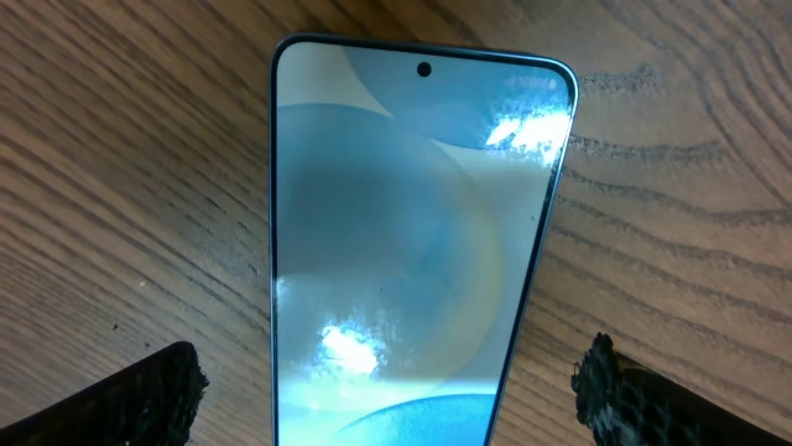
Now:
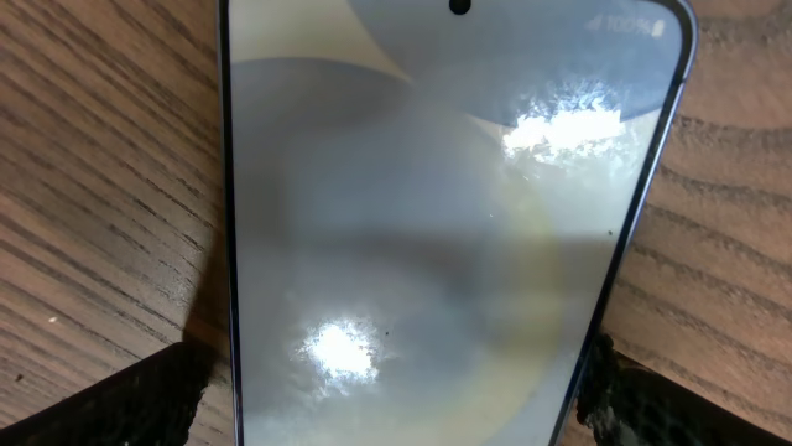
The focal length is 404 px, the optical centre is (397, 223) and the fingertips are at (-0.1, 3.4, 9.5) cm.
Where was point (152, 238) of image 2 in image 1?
[215, 224]
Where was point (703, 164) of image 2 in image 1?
[602, 170]
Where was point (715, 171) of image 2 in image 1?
[611, 176]
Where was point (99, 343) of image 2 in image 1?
[173, 302]
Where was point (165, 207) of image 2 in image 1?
[225, 202]
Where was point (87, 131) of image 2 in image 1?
[175, 151]
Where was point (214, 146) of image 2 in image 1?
[261, 160]
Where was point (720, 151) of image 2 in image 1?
[613, 162]
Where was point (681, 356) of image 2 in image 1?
[600, 312]
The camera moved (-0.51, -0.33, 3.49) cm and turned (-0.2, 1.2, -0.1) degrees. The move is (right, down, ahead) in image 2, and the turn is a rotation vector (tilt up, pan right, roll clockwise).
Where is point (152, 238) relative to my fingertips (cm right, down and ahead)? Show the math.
In image 1: (215, 224)
Lens distortion: small
Without the rotation = (215, 224) rotated by (0.2, -1.2, 0.1) degrees = (205, 222)
Shift in x = 205 - 152 = 53 px
Pixels from centre = 205 - 397 = -192 px
Depth = (focal length · move right - pixels from centre · move ahead) / shift = (404 · (-0.51) - (-192) · 3.49) / 53 = (-206.04 - (-670.08)) / 53 = 464.04 / 53 = 8.8 cm
Right of the camera = (x - centre x) · depth / focal length = (152 - 397) · 8.8 / 404 = -5.3 cm
Down from the camera = (y - centre y) · depth / focal length = (238 - 223) · 8.8 / 404 = 0.3 cm
Offset = (right, down, depth) - fingertips = (-5.3, 0.3, 8.8) - (-0.1, 3.4, 9.5) = (-5.2, -3.1, -0.7) cm
Is that point where the fingertips would close? no
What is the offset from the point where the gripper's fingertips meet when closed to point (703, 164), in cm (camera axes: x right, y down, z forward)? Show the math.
In image 1: (602, 170)
Lens distortion: small
Without the rotation = (602, 170) rotated by (0.2, -1.2, 0.1) degrees = (592, 169)
Shift in x = 592 - 703 = -111 px
Pixels from centre = 592 - 397 = 195 px
Depth = (focal length · move right - pixels from centre · move ahead) / shift = (404 · (-0.51) - 195 · 3.49) / (-111) = (-206.04 - 680.55) / (-111) = -886.59 / (-111) = 8.0 cm
Right of the camera = (x - centre x) · depth / focal length = (703 - 397) · 8.0 / 404 = 6.1 cm
Down from the camera = (y - centre y) · depth / focal length = (164 - 223) · 8.0 / 404 = -1.2 cm
Offset = (right, down, depth) - fingertips = (6.1, -1.2, 8.0) - (-0.1, 3.4, 9.5) = (6.2, -4.6, -1.5) cm
Is that point where the fingertips would close? no
